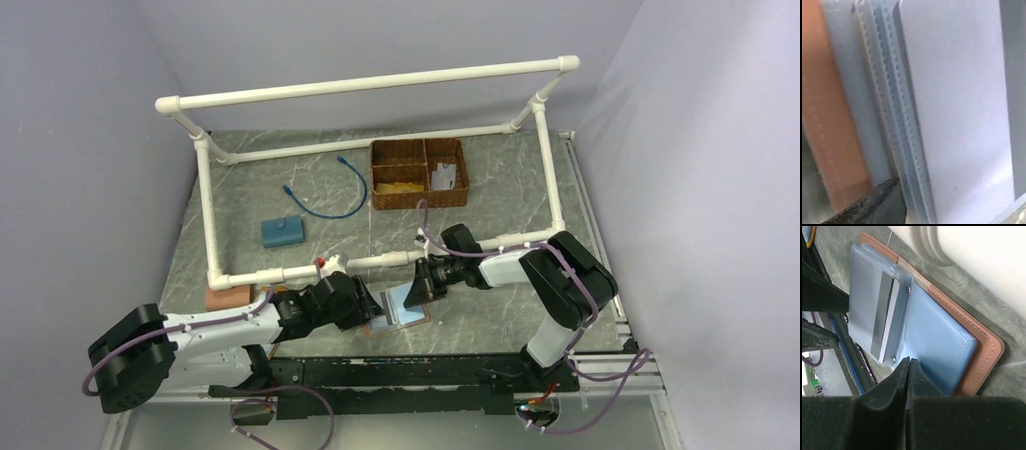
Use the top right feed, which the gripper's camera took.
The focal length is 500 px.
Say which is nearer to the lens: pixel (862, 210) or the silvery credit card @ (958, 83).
That's pixel (862, 210).
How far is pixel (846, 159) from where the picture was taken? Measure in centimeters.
16 cm.
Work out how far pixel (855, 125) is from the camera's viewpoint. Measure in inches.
6 in or so.
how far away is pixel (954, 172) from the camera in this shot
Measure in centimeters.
16 cm or so.
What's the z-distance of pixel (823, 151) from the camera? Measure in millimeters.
152 mm, roughly.
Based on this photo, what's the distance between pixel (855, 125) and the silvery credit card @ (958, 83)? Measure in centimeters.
Roughly 3 cm.
